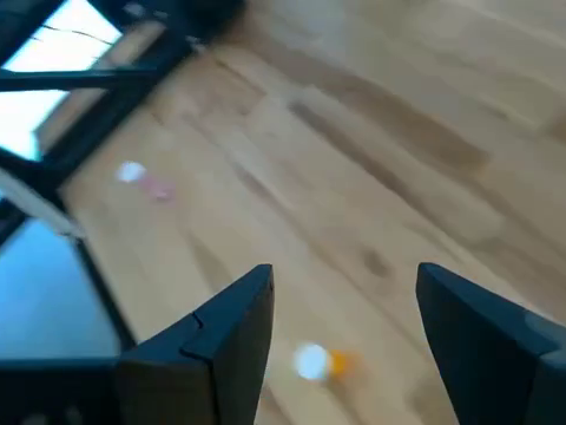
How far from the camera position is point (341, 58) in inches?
18.44

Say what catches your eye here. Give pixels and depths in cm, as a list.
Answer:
- orange bottle (320, 363): 29.7 cm

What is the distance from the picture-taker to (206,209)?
47.2cm

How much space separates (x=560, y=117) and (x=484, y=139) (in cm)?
6.9

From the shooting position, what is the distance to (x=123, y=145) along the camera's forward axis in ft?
1.901

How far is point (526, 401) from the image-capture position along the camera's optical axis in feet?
0.191

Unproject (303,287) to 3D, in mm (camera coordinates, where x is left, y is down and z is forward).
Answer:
(-22, 75, 384)

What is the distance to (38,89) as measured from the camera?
523mm

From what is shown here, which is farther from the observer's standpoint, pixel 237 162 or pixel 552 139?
pixel 237 162

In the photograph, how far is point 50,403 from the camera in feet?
0.124

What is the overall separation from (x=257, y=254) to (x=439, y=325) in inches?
13.31

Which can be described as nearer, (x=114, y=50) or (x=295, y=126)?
(x=295, y=126)

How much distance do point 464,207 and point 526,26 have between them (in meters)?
0.212

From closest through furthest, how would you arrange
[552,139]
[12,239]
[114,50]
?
1. [552,139]
2. [12,239]
3. [114,50]

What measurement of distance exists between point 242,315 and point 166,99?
22.06 inches

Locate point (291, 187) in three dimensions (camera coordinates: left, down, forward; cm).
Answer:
(-1.1, -2.9, 43.2)

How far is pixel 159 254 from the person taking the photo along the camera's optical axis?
47.8 cm

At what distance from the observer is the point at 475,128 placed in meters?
0.365
